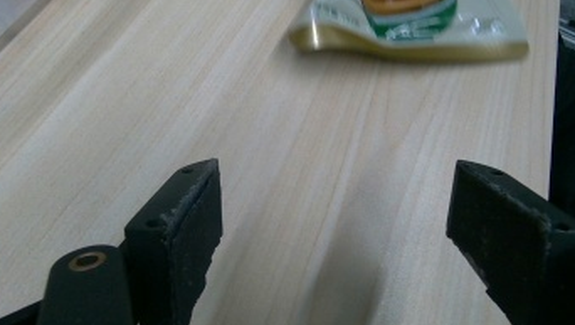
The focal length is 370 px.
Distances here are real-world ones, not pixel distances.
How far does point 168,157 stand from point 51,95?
0.049 metres

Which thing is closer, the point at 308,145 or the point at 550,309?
the point at 550,309

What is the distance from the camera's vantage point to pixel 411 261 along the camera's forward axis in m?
0.127

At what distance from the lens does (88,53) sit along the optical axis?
145mm

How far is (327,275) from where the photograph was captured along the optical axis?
4.80 inches

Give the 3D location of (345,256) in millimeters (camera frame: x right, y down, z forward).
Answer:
(20, 32, 125)

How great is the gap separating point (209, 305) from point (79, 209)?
0.172 ft

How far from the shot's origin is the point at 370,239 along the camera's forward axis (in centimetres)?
12.9

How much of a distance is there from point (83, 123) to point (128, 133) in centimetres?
1.6

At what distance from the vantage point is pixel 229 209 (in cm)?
12.7

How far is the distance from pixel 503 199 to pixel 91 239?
0.117 metres

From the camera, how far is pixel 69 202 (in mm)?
121

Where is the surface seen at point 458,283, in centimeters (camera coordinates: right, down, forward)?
(6.0, 4.3, 12.6)

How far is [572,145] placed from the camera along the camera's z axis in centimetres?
21.8

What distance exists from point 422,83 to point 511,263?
0.107 metres

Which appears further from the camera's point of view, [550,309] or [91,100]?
[91,100]

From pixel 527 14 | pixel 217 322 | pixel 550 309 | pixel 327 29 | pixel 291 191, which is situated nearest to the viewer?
pixel 550 309

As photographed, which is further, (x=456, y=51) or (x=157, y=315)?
(x=456, y=51)

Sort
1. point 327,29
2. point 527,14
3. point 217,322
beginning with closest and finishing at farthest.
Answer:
point 217,322
point 327,29
point 527,14

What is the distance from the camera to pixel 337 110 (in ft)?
0.490

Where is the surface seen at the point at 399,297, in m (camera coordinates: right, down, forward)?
(0.038, 0.046, 0.122)

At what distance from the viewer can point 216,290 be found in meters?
0.116

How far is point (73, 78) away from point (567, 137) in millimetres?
273
